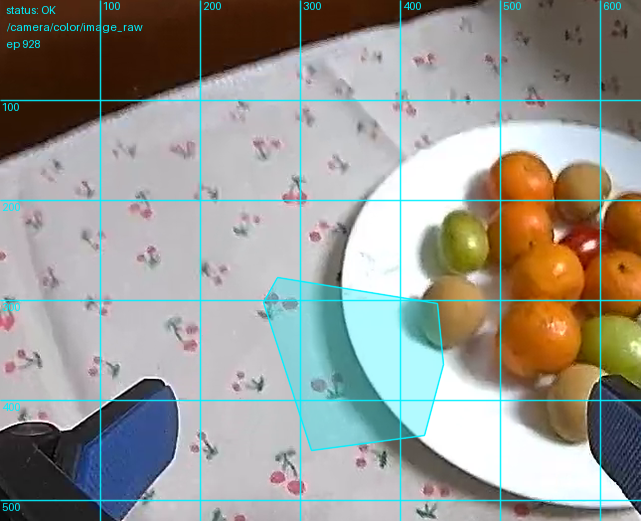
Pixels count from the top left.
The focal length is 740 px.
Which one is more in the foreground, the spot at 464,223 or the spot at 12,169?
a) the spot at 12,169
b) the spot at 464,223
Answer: b) the spot at 464,223
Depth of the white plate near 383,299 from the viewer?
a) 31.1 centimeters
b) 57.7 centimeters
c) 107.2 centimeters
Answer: a) 31.1 centimeters
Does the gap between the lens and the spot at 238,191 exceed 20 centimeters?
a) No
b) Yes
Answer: b) Yes
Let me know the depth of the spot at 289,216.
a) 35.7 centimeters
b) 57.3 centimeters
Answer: a) 35.7 centimeters
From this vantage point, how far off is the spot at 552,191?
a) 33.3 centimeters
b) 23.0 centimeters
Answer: a) 33.3 centimeters
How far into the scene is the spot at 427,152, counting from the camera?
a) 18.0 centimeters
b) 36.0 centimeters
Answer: b) 36.0 centimeters
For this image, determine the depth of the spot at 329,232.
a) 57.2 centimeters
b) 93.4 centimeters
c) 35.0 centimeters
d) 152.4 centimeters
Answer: c) 35.0 centimeters
